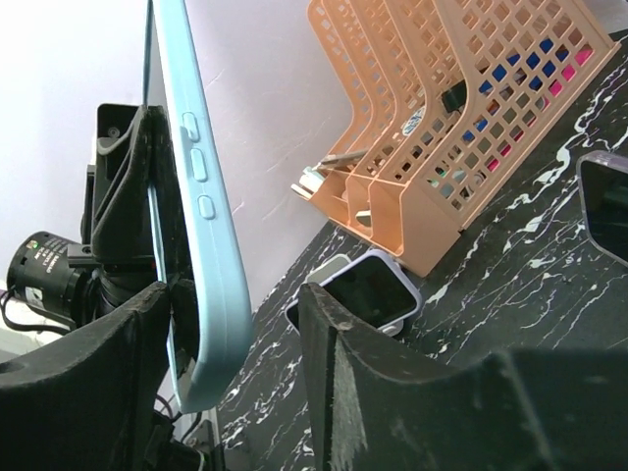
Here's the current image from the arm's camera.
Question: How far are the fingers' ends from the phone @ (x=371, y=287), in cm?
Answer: 30.9 centimetres

